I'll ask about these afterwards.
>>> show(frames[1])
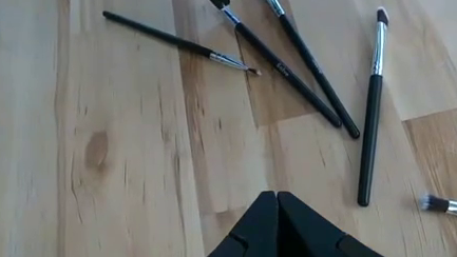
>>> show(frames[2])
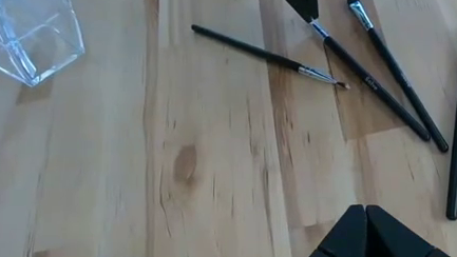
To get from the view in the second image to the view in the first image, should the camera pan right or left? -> right
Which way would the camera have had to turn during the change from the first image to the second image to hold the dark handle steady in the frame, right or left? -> right
